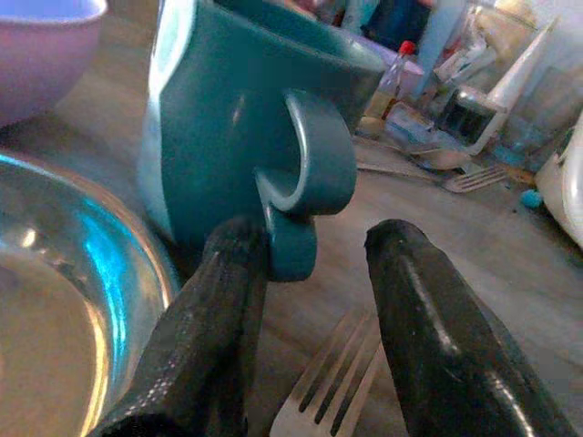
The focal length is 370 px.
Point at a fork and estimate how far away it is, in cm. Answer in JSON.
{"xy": [314, 410], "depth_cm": 10.5}
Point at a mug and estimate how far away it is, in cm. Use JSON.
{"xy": [261, 90], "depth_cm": 9.9}
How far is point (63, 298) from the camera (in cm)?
11.2
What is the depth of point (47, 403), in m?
0.09
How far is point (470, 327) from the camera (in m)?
0.06
